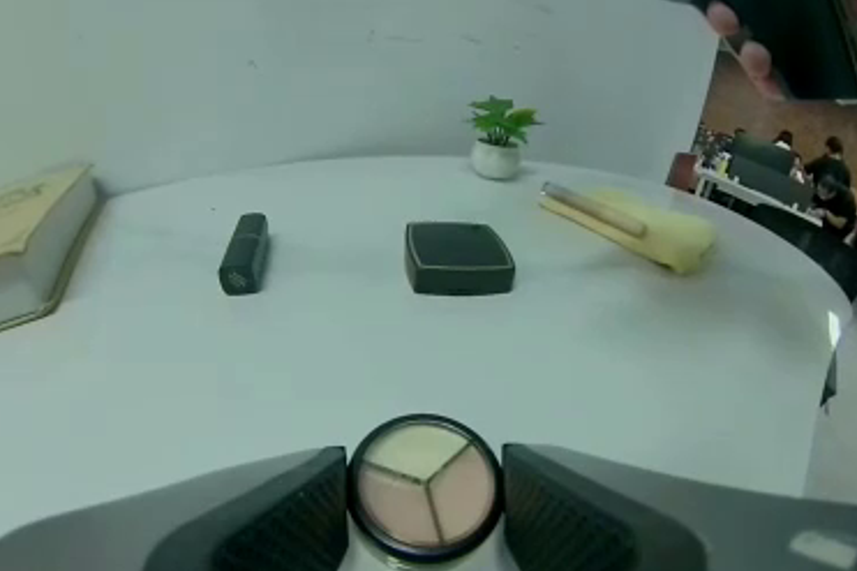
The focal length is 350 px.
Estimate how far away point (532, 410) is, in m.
0.145
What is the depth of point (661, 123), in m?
1.110
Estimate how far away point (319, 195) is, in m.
0.333
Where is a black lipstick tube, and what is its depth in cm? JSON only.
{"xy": [243, 253], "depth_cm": 19.4}
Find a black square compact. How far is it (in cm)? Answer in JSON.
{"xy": [460, 257], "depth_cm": 21.1}
